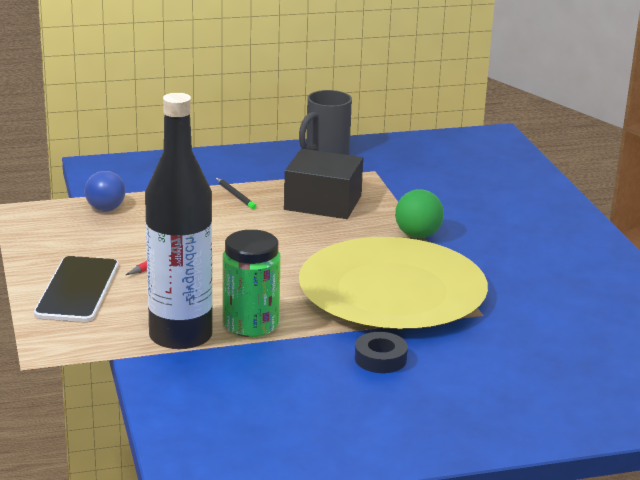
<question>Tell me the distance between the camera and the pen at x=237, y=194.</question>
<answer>Approx. 1.99 meters.</answer>
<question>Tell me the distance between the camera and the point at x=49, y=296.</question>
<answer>Approx. 1.71 meters.</answer>
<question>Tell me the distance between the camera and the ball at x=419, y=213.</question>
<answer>Approx. 1.86 meters.</answer>
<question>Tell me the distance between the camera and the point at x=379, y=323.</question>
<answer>Approx. 1.67 meters.</answer>
